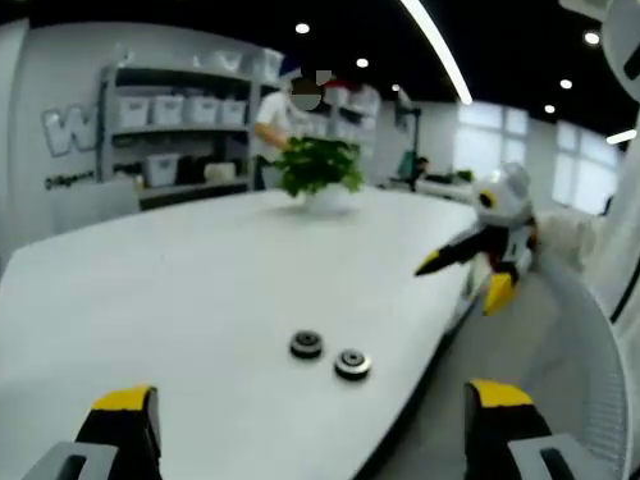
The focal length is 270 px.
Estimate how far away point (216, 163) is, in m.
2.780
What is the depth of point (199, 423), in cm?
22.6
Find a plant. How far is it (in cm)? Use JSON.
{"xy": [314, 164], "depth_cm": 93.5}
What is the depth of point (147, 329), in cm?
35.4
